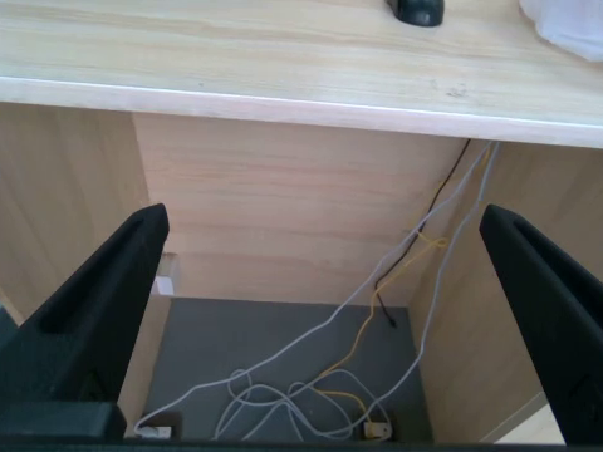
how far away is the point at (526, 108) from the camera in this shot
31.9 cm
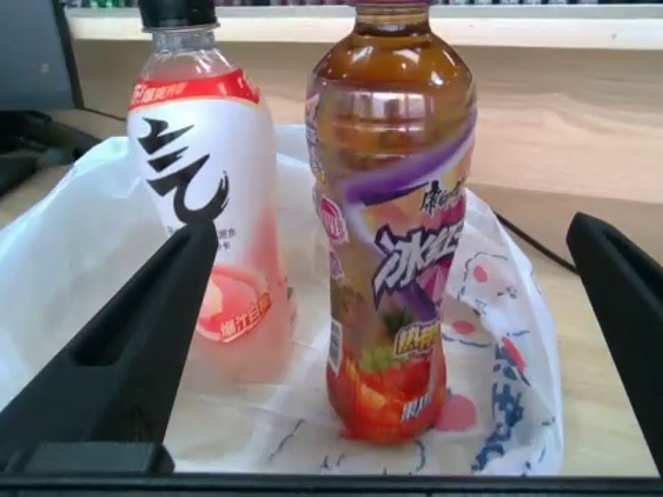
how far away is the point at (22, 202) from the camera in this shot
51.4 cm
